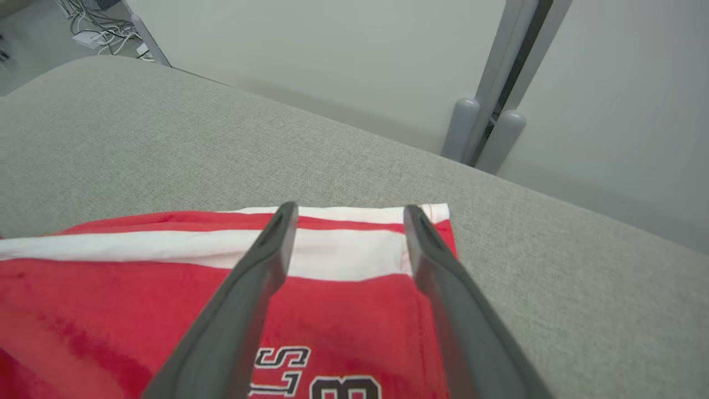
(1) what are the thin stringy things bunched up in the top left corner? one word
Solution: cables
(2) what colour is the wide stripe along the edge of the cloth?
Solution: white
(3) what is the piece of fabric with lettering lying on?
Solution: it's lying on a grey table-like surface.
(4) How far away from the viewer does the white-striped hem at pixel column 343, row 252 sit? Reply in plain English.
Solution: The white-striped hem at pixel column 343, row 252 sits 16.5 centimetres from the camera.
